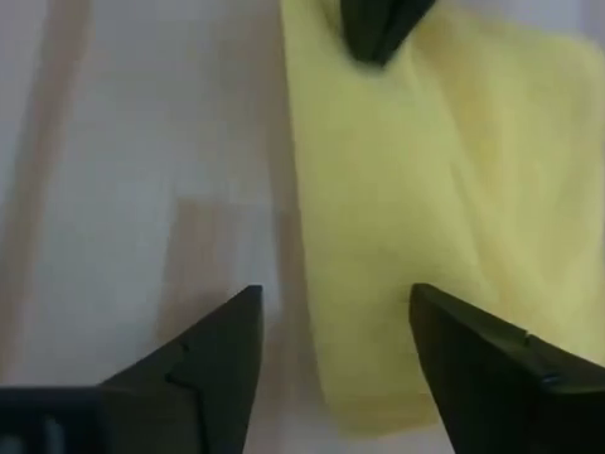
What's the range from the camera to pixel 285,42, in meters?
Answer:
Roughly 0.136 m
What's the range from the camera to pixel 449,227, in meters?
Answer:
Roughly 0.144 m
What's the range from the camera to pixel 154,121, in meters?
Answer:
Roughly 0.116 m
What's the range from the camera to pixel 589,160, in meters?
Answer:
Roughly 0.173 m
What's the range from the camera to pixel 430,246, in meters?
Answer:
Roughly 0.141 m
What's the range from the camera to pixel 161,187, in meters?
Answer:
Roughly 0.113 m
